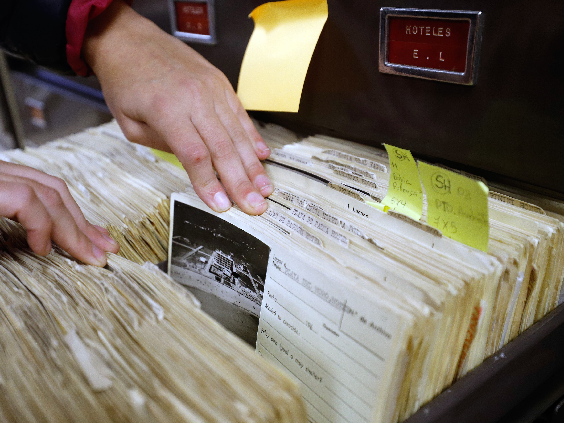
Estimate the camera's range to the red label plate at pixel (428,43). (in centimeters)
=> The depth is 39.2 centimeters.
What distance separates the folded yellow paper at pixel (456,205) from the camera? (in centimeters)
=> Its depth is about 35.6 centimeters.
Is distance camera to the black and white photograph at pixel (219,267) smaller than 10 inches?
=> No
